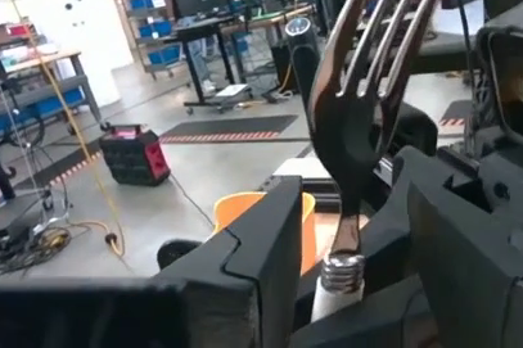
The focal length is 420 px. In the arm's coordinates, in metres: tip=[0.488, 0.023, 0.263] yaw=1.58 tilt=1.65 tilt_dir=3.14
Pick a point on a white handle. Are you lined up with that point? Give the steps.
White handle: pixel (330, 302)
Spot straight below the gripper: (364, 236)
Gap right in the image ≈ -0.011 m
Gap up in the image ≈ -0.006 m
Image right, in the arm's axes = (cos(yaw), sin(yaw)) = (cos(1.58), sin(1.58)) = (-0.009, 1.000)
Image up, in the arm's axes = (-sin(yaw), cos(yaw)) = (-1.000, -0.009)
Move = gap right × image right + gap up × image up = -0.011 × (-0.009, 1.000) + (-0.006) × (-1.000, -0.009) = (0.006, -0.011) m
New position = tip + move = (0.488, 0.023) + (0.006, -0.011) = (0.494, 0.012) m
Length of the move = √(0.006² + (-0.011)²) = 0.013 m
Lined up (within 0.02 m)? 0.013 < 0.02, so yes
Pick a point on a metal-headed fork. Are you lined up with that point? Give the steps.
Metal-headed fork: pixel (347, 104)
Spot straight below the gripper: (364, 236)
Gap right in the image ≈ 0.002 m
Gap up in the image ≈ 0.004 m
Image right, in the arm's axes = (cos(yaw), sin(yaw)) = (cos(1.58), sin(1.58)) = (-0.009, 1.000)
Image up, in the arm's axes = (-sin(yaw), cos(yaw)) = (-1.000, -0.009)
Move = gap right × image right + gap up × image up = 0.002 × (-0.009, 1.000) + 0.004 × (-1.000, -0.009) = (-0.004, 0.002) m
New position = tip + move = (0.488, 0.023) + (-0.004, 0.002) = (0.484, 0.025) m
Length of the move = √((-0.004)² + 0.002²) = 0.004 m
Lined up (within 0.02 m)? 0.004 < 0.02, so yes
